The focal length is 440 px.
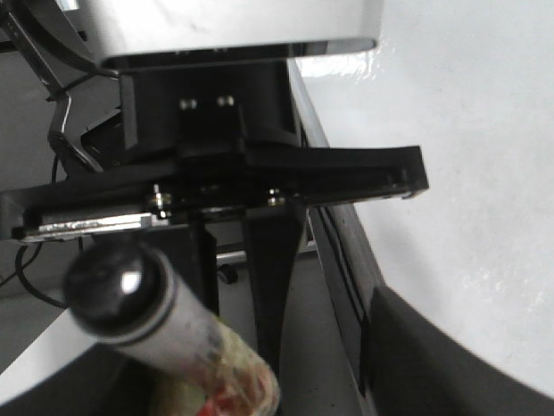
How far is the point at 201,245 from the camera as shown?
0.478ft

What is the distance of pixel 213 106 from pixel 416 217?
0.680 feet

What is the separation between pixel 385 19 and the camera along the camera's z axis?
0.442 meters

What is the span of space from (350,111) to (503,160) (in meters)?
0.167

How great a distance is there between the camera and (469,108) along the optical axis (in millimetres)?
312

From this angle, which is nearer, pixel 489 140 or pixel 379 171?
pixel 379 171

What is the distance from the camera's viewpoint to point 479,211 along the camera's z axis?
0.274 m

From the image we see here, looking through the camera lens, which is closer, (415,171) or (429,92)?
(415,171)

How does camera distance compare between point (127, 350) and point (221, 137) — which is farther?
point (221, 137)

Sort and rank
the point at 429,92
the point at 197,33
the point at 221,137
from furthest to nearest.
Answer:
the point at 429,92, the point at 221,137, the point at 197,33

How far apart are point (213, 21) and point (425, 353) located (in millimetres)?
78

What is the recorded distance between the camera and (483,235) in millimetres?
266

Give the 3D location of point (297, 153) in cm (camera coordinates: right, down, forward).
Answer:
(0.7, -1.8, 14.8)

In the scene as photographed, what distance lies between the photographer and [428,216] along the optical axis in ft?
0.982

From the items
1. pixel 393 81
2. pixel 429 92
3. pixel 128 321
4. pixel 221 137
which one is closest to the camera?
pixel 128 321

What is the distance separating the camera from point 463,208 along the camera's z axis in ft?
0.927

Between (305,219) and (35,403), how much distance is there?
10.1 cm

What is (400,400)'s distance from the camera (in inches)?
3.78

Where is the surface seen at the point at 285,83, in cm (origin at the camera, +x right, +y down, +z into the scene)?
(0.3, -4.6, 15.9)

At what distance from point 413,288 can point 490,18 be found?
0.216 meters

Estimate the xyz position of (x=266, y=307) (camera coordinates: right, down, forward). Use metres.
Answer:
(-0.004, 0.033, 0.147)

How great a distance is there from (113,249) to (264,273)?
0.088m

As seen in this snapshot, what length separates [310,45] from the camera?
0.096 m
